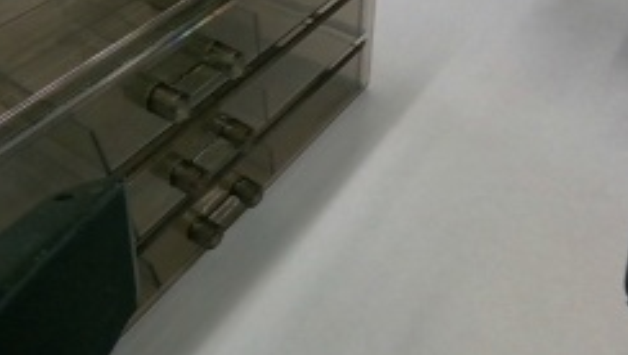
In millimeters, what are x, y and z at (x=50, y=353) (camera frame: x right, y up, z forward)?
(-32, -21, 70)

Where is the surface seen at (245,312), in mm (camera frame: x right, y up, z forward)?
(-26, -52, 220)

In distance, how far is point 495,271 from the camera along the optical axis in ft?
0.76

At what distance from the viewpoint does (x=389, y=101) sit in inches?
11.82

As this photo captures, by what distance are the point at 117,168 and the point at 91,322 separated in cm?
10.2

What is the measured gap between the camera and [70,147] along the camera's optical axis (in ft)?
0.51

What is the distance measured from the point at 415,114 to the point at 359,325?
0.12 meters

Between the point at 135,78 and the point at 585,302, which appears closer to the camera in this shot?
the point at 135,78

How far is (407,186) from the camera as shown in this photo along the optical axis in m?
0.26

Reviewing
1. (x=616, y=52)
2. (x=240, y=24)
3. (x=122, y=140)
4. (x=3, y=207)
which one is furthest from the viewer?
(x=616, y=52)

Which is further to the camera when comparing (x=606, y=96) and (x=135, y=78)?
(x=606, y=96)

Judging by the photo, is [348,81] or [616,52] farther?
[616,52]

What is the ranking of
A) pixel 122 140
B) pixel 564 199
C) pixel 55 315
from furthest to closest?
pixel 564 199
pixel 122 140
pixel 55 315

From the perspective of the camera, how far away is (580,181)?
0.26 m

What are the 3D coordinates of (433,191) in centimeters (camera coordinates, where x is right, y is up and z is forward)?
(5.6, -0.6, 25.9)

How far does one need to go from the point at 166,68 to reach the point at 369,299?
118mm

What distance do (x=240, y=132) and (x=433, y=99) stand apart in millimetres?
130

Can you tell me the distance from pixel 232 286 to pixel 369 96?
0.13m

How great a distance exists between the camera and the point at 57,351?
7.2 cm

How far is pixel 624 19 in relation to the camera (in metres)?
0.35

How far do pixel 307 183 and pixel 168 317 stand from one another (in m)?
0.09

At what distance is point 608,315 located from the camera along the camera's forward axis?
0.22 metres

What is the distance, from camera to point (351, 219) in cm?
24.9
